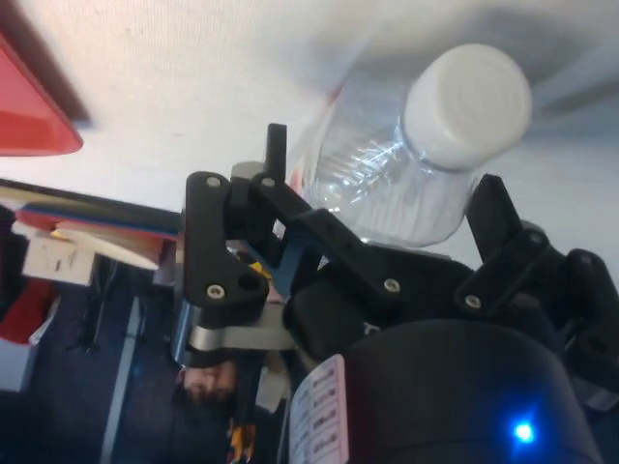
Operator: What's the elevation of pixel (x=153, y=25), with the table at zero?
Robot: 0 mm
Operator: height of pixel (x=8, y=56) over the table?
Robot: 17 mm
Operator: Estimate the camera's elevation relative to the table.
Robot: 103 mm
